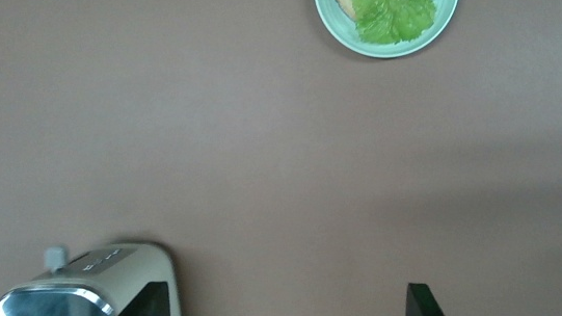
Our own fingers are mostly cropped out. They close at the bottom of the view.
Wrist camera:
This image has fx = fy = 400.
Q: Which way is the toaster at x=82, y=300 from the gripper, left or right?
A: left
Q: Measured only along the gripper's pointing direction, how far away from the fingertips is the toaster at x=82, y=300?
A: around 11.0 in
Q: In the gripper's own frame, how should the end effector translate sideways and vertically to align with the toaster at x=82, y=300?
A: 9.9 in left / 5.1 in down
